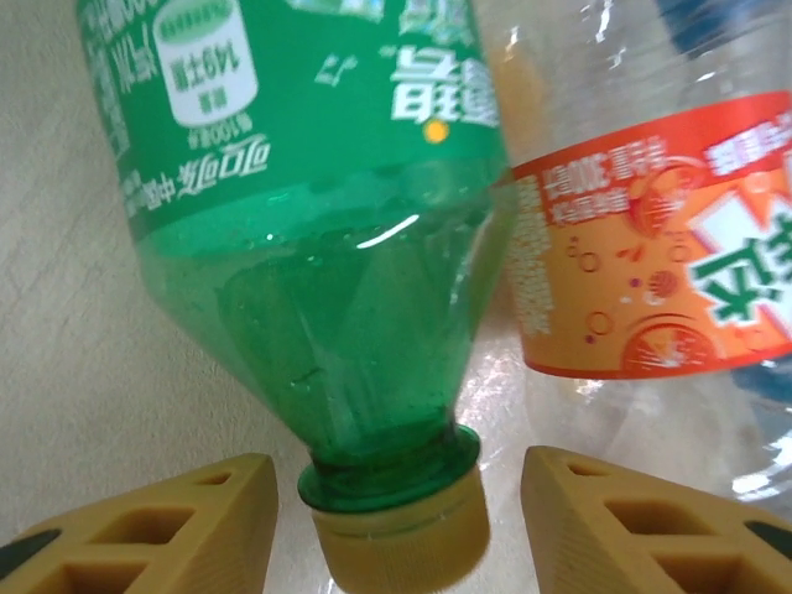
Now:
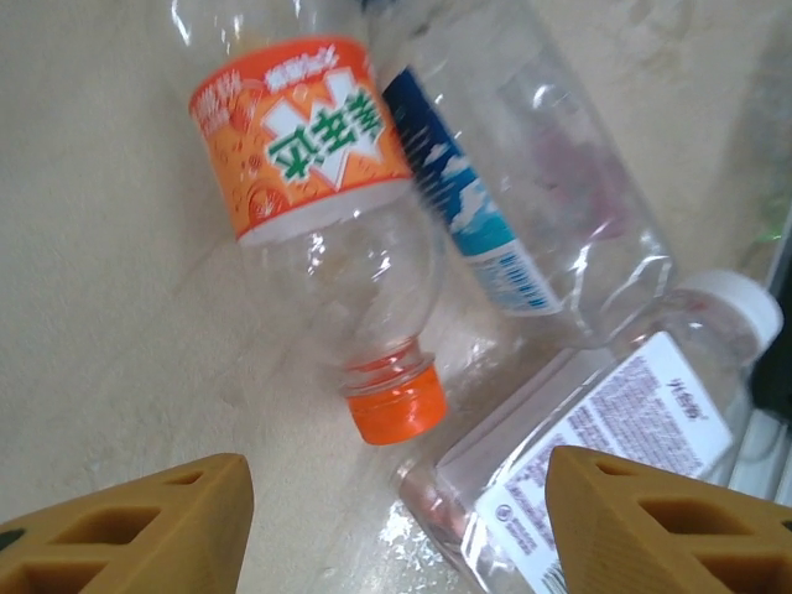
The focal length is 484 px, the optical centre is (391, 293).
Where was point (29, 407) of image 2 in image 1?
hidden
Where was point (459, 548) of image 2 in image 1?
out of view
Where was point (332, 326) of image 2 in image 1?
hidden
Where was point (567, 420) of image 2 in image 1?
out of view
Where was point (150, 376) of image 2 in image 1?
hidden
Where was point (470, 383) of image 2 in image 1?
hidden
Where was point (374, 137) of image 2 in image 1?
out of view
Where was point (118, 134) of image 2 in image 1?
hidden
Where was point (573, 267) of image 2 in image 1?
out of view
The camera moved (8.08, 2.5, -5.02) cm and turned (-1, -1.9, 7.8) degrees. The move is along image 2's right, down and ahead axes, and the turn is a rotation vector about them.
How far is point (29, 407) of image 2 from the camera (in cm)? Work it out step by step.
Match in image 1: hidden, so can't triangulate
Depth: about 15.5 cm
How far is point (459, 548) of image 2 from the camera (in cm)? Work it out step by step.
Match in image 1: out of view, so can't triangulate
Depth: about 17.7 cm
